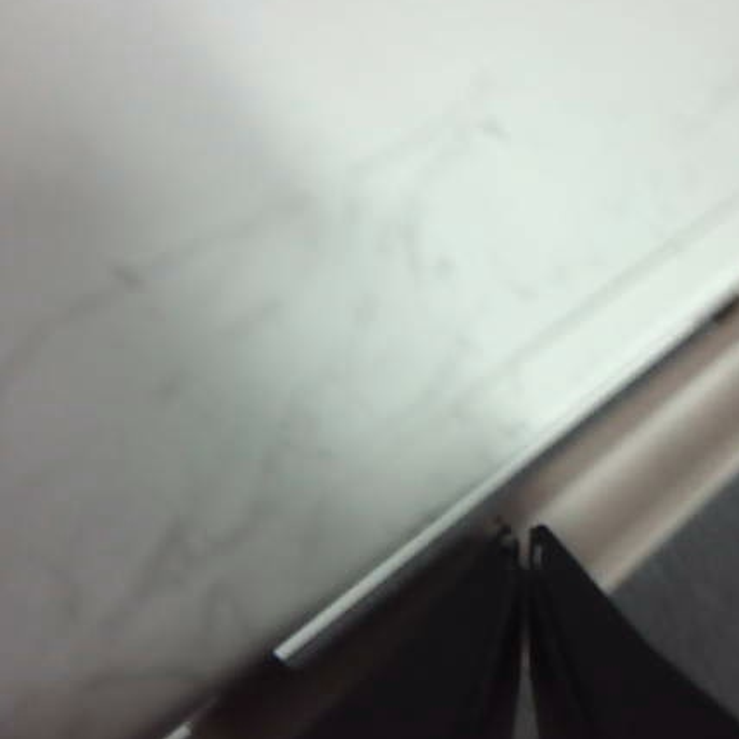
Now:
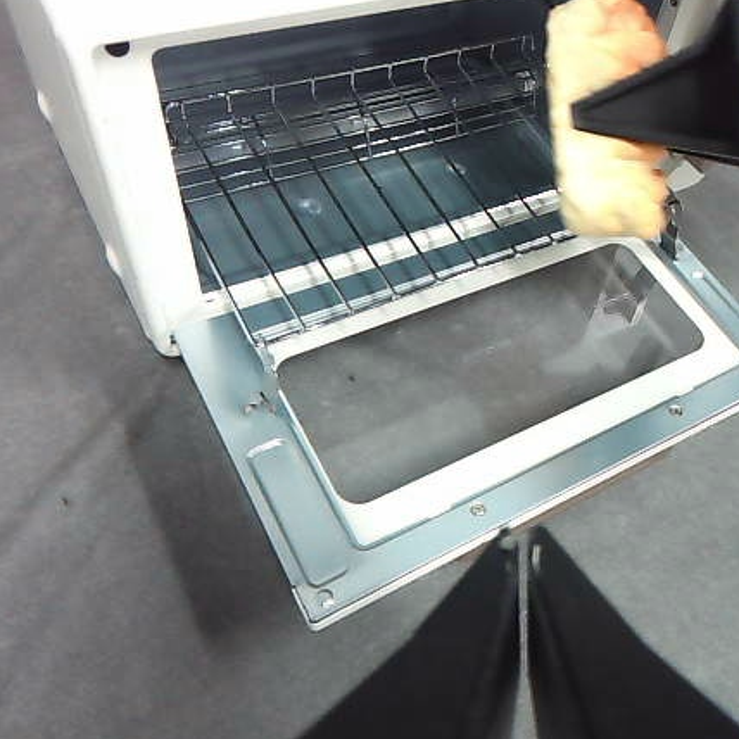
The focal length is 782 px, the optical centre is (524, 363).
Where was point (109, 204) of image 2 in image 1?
out of view
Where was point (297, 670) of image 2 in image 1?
out of view
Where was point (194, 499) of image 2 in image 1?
out of view
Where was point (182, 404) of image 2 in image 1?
out of view
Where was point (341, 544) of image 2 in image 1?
out of view
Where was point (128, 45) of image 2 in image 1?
out of view
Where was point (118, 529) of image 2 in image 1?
out of view
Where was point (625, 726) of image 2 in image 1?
on the gripper
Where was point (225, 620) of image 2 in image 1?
out of view
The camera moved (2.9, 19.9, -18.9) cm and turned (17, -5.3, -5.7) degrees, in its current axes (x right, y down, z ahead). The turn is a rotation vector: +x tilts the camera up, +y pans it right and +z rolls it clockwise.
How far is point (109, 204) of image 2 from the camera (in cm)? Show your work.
In image 1: out of view, so can't triangulate
Depth by eye: about 31.0 cm
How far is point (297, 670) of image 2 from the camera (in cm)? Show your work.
In image 1: out of view, so can't triangulate
Depth by eye: about 33.8 cm
